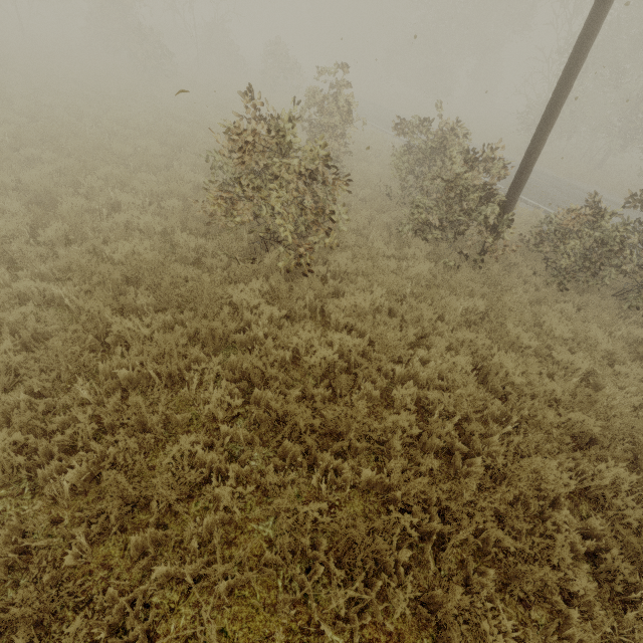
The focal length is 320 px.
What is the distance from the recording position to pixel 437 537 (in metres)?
3.55

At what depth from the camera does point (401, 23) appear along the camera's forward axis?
34.4m

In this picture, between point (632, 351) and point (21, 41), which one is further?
point (21, 41)

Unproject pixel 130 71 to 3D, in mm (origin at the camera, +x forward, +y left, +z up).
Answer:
(19531, 11627, 15167)

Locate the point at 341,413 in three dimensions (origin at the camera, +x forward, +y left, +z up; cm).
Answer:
(435, -26, -124)

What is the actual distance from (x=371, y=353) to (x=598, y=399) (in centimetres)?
337

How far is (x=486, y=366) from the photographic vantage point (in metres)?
5.27

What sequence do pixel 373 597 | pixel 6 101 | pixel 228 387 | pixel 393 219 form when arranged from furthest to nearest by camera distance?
pixel 6 101 > pixel 393 219 > pixel 228 387 > pixel 373 597

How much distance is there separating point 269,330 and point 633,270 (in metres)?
8.89

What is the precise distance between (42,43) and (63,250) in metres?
27.2

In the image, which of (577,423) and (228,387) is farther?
(577,423)

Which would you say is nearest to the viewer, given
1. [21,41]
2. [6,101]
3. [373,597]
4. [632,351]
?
[373,597]

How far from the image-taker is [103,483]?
9.35 ft

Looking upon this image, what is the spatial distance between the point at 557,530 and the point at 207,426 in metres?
4.36

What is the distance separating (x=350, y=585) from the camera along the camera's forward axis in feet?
9.51

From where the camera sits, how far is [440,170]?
847 cm

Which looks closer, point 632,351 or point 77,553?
point 77,553

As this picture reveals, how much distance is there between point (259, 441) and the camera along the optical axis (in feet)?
13.1

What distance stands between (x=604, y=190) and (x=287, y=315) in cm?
2281

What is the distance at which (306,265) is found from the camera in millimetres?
5883

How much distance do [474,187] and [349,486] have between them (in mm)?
6707

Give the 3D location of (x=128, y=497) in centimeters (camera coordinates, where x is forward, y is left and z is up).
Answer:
(320, 193, -176)

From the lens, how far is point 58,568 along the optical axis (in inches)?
111
